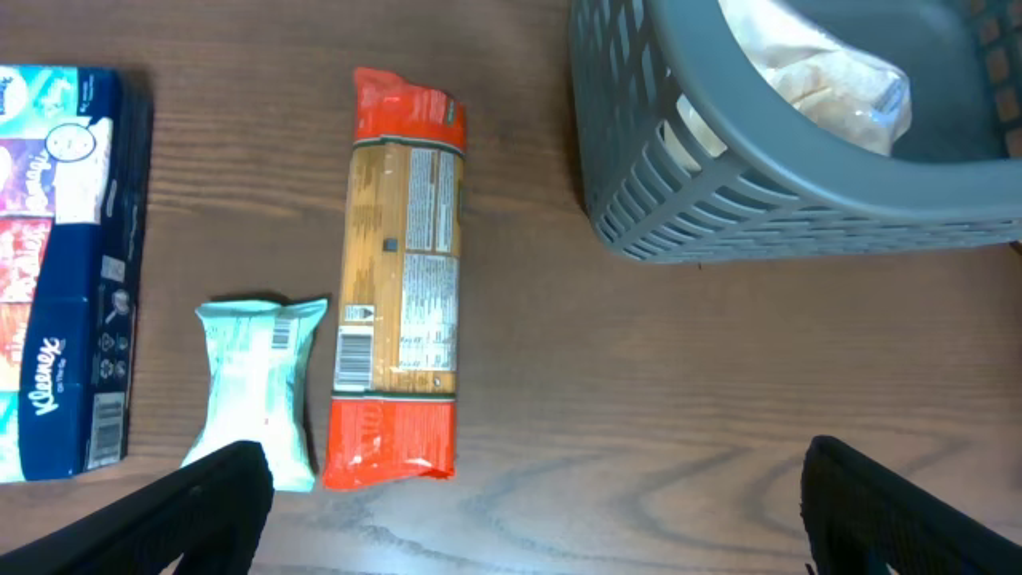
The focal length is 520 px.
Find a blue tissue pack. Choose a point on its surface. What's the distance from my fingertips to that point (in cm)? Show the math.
Where the fingertips would meet: pixel (509, 471), depth ≈ 9.5 cm
Blue tissue pack: pixel (75, 112), depth ≈ 33.4 cm
Forward = object depth − fingertip depth = 33.4 − 9.5 = 23.9 cm
Right of the fingertips ≈ -28.5 cm
Down from the fingertips ≈ -14.8 cm
Total distance = √(forward² + right² + down²) = √(23.9² + (-28.5)² + (-14.8)²) = 40.0 cm
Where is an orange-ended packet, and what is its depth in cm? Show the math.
Position in the image: (395, 380)
Opposite edges: (389, 479), (419, 86)
Size in pixels = √((419 − 389)² + (479 − 86)²) = 394 px
Real size ≈ 27.7 cm
Distance from the camera = focal length × real size / size in pixels = 520 × 27.7 / 394 = 36.6 cm
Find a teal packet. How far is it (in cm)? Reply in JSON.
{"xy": [257, 329], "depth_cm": 34.3}
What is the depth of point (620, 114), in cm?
26.0
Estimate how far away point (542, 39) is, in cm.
44.0
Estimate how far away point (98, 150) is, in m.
0.333
